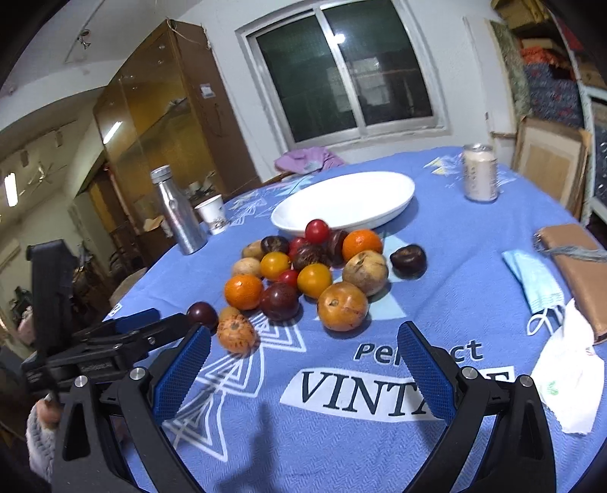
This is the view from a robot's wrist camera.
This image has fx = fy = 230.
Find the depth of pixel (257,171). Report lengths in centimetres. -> 165.0
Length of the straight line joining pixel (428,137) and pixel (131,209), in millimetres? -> 2456
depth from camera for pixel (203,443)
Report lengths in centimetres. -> 12.8
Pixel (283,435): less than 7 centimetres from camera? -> no
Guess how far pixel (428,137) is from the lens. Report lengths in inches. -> 46.5
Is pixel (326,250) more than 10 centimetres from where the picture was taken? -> yes
